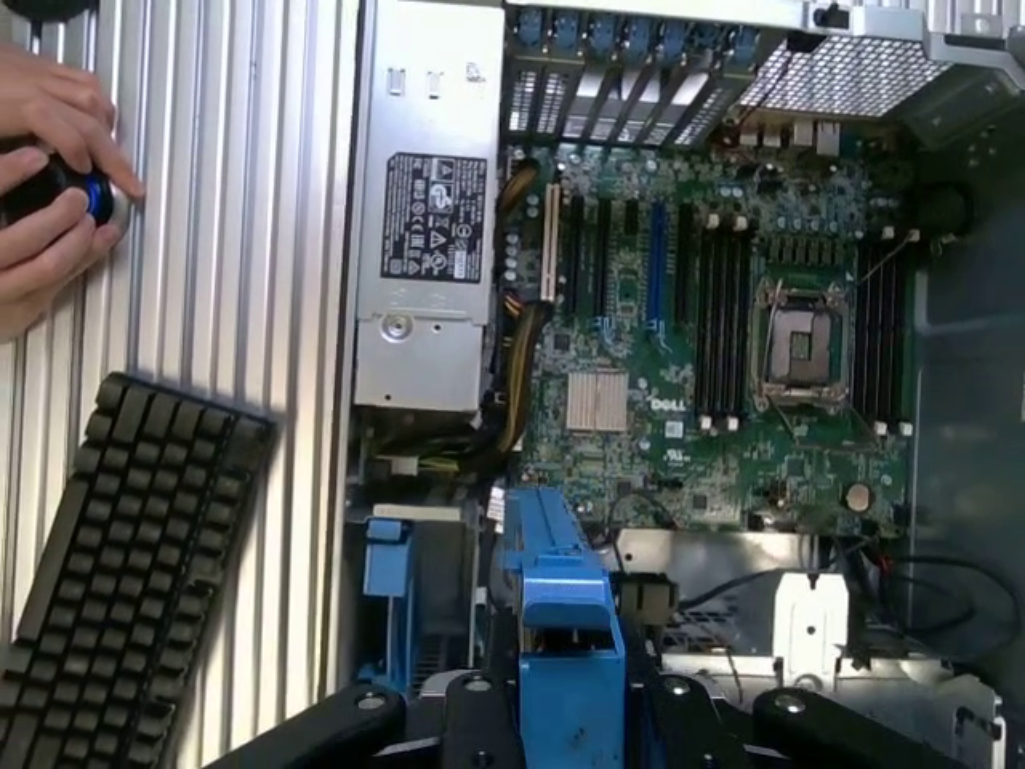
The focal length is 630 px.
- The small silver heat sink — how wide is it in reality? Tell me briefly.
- Around 4.5 cm across.
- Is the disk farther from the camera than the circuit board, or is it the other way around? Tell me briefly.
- The circuit board lies farther out.
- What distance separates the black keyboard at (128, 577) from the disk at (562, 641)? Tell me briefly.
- I'd say 43.8 cm.
